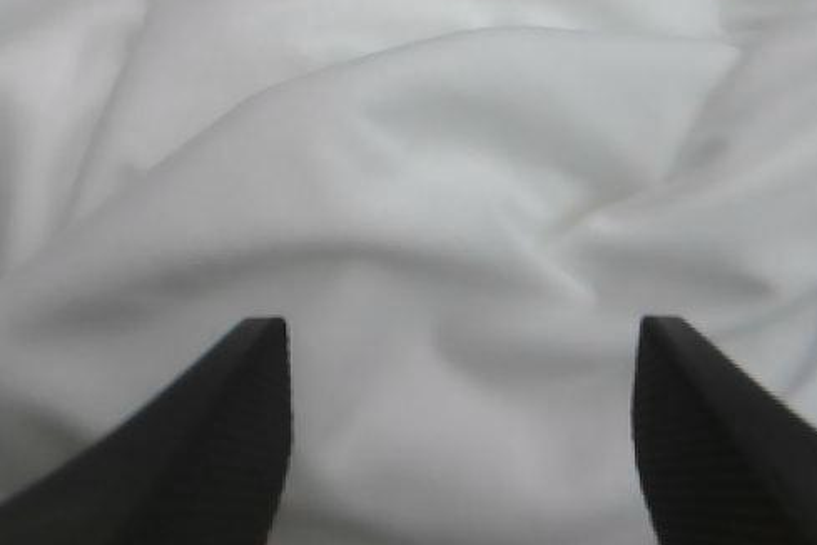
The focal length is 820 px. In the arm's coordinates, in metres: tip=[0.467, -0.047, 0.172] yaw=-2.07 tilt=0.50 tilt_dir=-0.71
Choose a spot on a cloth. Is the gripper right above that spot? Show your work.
Cloth: pixel (194, 64)
Where the gripper would land: (435, 335)
Offset right in the picture: about -0.056 m
Offset up in the picture: about 0.066 m
Picture right, in the arm's axes = (cos(yaw), sin(yaw)) = (cos(-2.07), sin(-2.07)) = (-0.479, -0.878)
Picture up, in the arm's axes = (-sin(yaw), cos(yaw)) = (0.878, -0.479)
Move = offset right * picture right + offset up * picture up = -0.056 * (-0.479, -0.878) + 0.066 * (0.878, -0.479) = (0.085, 0.018) m
New position = tip + move = (0.467, -0.047) + (0.085, 0.018) = (0.552, -0.029) m
Distance to move = sqrt(0.085^2 + 0.018^2) = 0.087 m
Lined up (within 0.02 m)? 0.087 >= 0.02, so no
